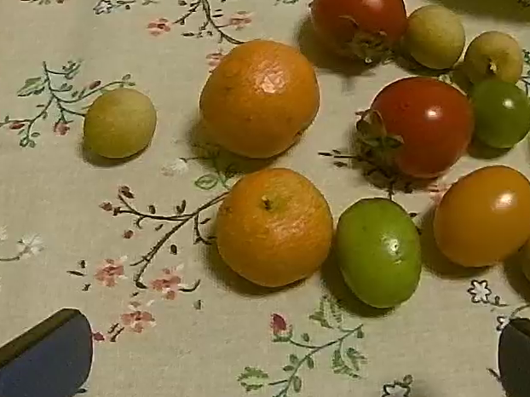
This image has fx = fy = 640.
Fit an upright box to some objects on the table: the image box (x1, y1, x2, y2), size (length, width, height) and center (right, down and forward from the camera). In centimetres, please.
- green cherry tomato: [335, 198, 422, 308]; [3.1, 2.5, 2.2]; [3.5, 2.0, 19.9] cm
- red tomato: [359, 77, 474, 179]; [3.8, 2.9, 2.7]; [5.3, -2.2, 22.1] cm

